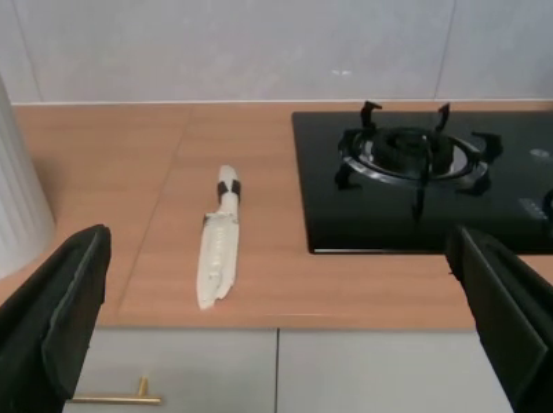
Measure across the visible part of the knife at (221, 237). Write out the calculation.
True span ≈ 4.3 cm
Endpoints: (202, 236), (238, 239)
Apparent span = √((238 − 202)² + (239 − 236)²) = 36 px
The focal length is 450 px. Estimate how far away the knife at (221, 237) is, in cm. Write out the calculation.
Depth = focal length × true span ÷ apparent span = 450 × 4.3 ÷ 36 = 53.8 cm
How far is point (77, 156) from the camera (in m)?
0.725
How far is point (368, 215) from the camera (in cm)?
56.2
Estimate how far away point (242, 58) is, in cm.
86.2
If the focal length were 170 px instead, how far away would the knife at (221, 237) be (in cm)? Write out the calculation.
Depth = focal length × true span ÷ apparent span = 170 × 4.3 ÷ 36 = 20.3 cm
